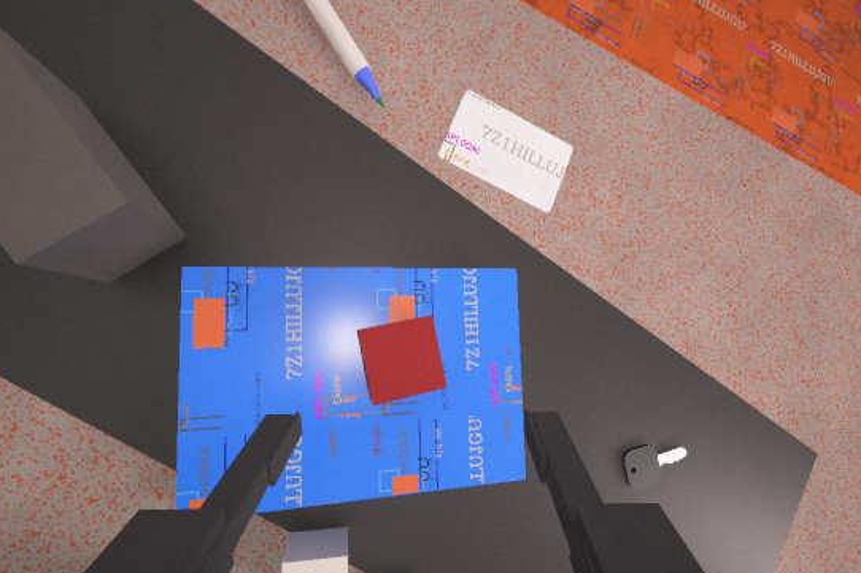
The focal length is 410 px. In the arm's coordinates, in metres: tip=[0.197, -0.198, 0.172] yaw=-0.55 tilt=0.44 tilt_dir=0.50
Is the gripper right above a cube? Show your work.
Cube: at (401, 359)
Where the gripper would land: (390, 391)
Gap right in the picture ~ 0.002 m
Gap up in the picture ~ 0.020 m
Picture right, in the arm's axes = (cos(yaw), sin(yaw)) = (cos(-0.55), sin(-0.55)) = (0.853, -0.523)
Picture up, in the arm's axes = (-sin(yaw), cos(yaw)) = (0.523, 0.853)
Move = gap right * picture right + gap up * picture up = 0.002 * (0.853, -0.523) + 0.020 * (0.523, 0.853) = (0.012, 0.016) m
New position = tip + move = (0.197, -0.198) + (0.012, 0.016) = (0.209, -0.182) m
Length of the move = sqrt(0.012**2 + 0.016**2) = 0.02000 m
Lined up (within 0.02 m)? 0.02000 >= 0.02, so no
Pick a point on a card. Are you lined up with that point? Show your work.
Card: at (505, 151)
Where the gripper would land: (390, 391)
Gap right in the picture ~ 0.081 m
Gap up in the picture ~ 0.154 m
Picture right, in the arm's axes = (cos(yaw), sin(yaw)) = (cos(-0.55), sin(-0.55)) = (0.853, -0.523)
Picture up, in the arm's axes = (-sin(yaw), cos(yaw)) = (0.523, 0.853)
Move = gap right * picture right + gap up * picture up = 0.081 * (0.853, -0.523) + 0.154 * (0.523, 0.853) = (0.150, 0.089) m
New position = tip + move = (0.197, -0.198) + (0.150, 0.089) = (0.347, -0.109) m
Length of the move = sqrt(0.150**2 + 0.089**2) = 0.174 m
Lined up (within 0.02 m)? 0.174 >= 0.02, so no
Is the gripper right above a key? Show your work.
Key: at (647, 464)
Where the gripper would land: (390, 391)
Gap right in the picture ~ 0.178 m
Gap up in the picture ~ -0.060 m
Picture right, in the arm's axes = (cos(yaw), sin(yaw)) = (cos(-0.55), sin(-0.55)) = (0.853, -0.523)
Picture up, in the arm's axes = (-sin(yaw), cos(yaw)) = (0.523, 0.853)
Move = gap right * picture right + gap up * picture up = 0.178 * (0.853, -0.523) + (-0.060) * (0.523, 0.853) = (0.120, -0.144) m
New position = tip + move = (0.197, -0.198) + (0.120, -0.144) = (0.317, -0.342) m
Length of the move = sqrt(0.120**2 + (-0.144)**2) = 0.187 m
Lined up (within 0.02 m)? 0.187 >= 0.02, so no
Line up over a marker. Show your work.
Marker: at (315, 0)
Where the gripper would land: (390, 391)
Gap right in the picture ~ -0.044 m
Gap up in the picture ~ 0.232 m
Picture right, in the arm's axes = (cos(yaw), sin(yaw)) = (cos(-0.55), sin(-0.55)) = (0.853, -0.523)
Picture up, in the arm's axes = (-sin(yaw), cos(yaw)) = (0.523, 0.853)
Move = gap right * picture right + gap up * picture up = -0.044 * (0.853, -0.523) + 0.232 * (0.523, 0.853) = (0.084, 0.221) m
New position = tip + move = (0.197, -0.198) + (0.084, 0.221) = (0.281, 0.023) m
Length of the move = sqrt(0.084**2 + 0.221**2) = 0.236 m
Already lined up (within 0.02 m)? 0.236 >= 0.02, so no
